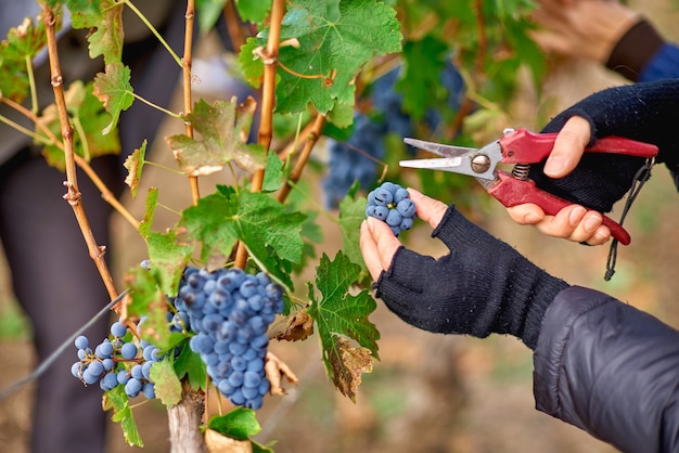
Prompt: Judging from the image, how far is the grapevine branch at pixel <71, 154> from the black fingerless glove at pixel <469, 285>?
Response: 0.31 m

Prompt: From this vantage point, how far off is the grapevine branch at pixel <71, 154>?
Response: 0.78 m

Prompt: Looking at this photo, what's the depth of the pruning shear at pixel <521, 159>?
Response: 0.84 m

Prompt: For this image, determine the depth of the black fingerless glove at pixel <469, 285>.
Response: 0.79 m

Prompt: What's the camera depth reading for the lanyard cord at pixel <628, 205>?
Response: 0.89 m

